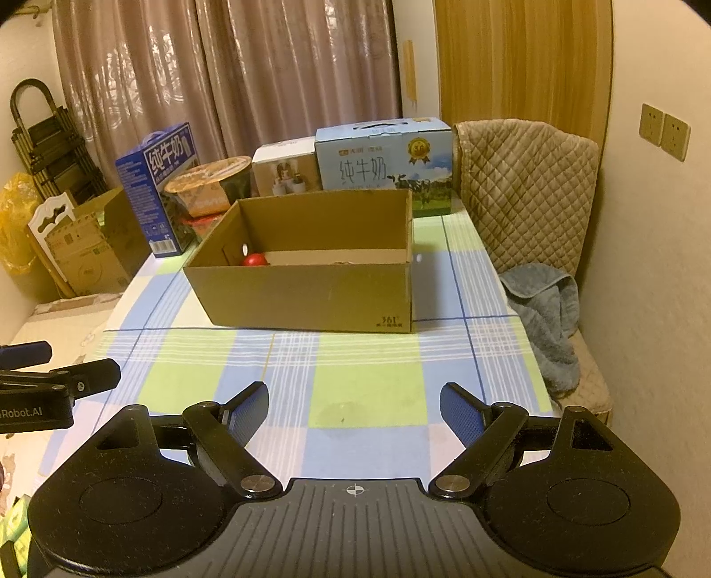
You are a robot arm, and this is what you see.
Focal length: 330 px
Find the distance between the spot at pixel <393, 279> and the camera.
Approximately 41.5cm.

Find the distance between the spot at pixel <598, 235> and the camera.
Approximately 78.4cm.

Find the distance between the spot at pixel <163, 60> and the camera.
Approximately 110.2cm.

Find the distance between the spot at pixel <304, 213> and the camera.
Approximately 60.4cm.

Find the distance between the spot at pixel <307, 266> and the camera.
Approximately 41.6cm.

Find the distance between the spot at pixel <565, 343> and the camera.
Approximately 72.7cm.

